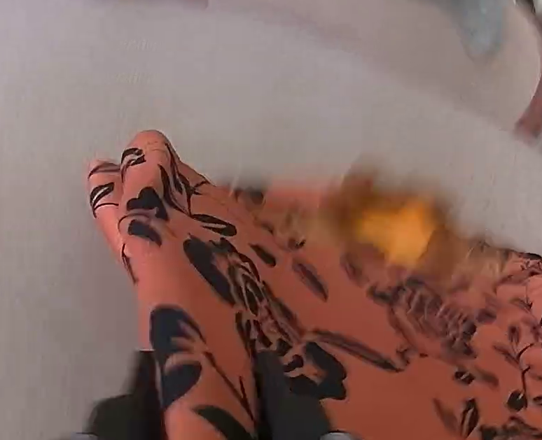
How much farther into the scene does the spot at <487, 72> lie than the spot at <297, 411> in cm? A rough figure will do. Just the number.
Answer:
57
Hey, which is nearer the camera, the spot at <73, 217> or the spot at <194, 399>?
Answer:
spot at <194, 399>
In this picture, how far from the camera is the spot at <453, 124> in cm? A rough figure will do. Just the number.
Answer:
59
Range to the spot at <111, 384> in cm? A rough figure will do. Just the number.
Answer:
20
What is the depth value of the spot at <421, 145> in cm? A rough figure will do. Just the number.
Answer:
49
